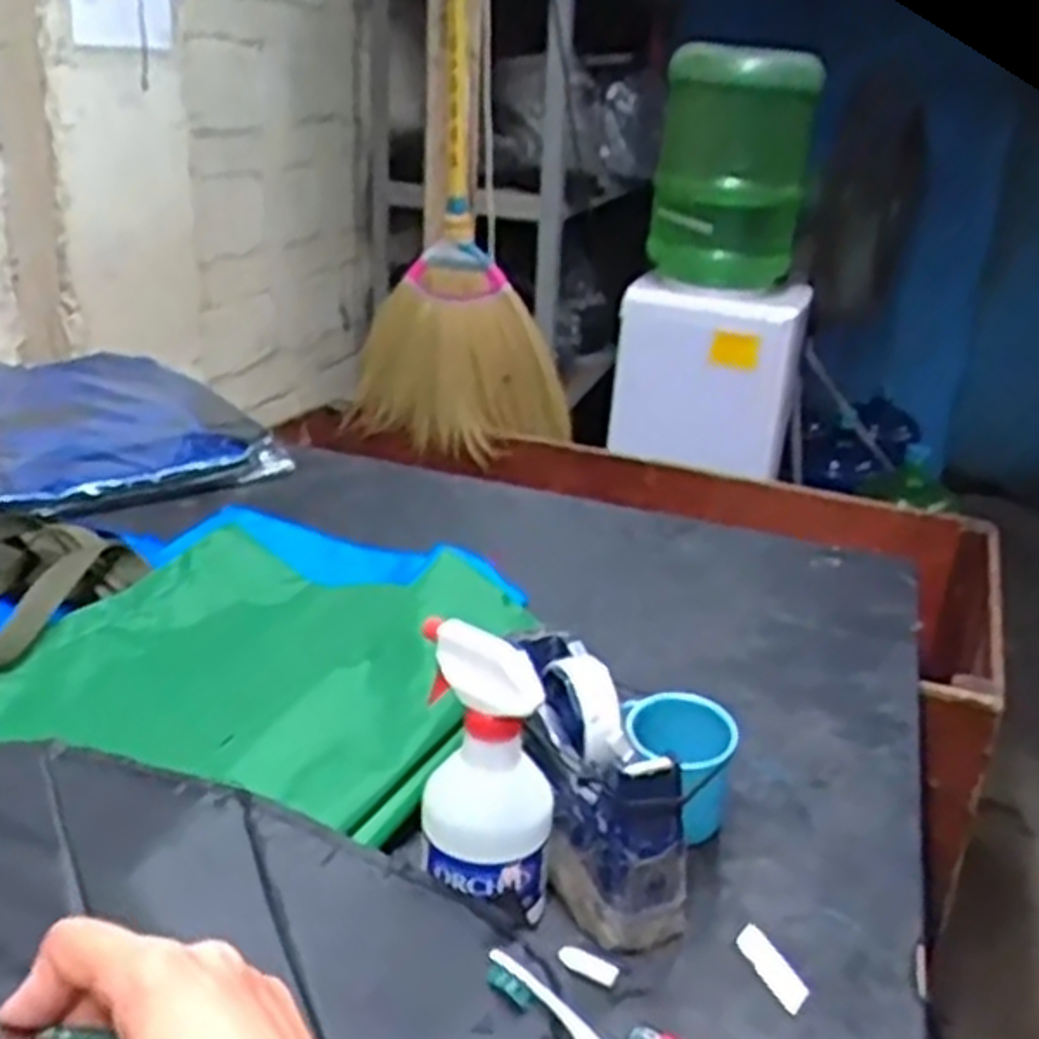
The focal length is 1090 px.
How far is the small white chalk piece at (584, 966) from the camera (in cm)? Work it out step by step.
Opposite edges: (557, 951), (617, 979)
True size ≈ 3.9 cm
Size in the image = √((617 - 557)² + (979 - 951)²) = 66 px
Depth = focal length × true size / size in the image = 1090 × 3.9 / 66 = 64.4 cm
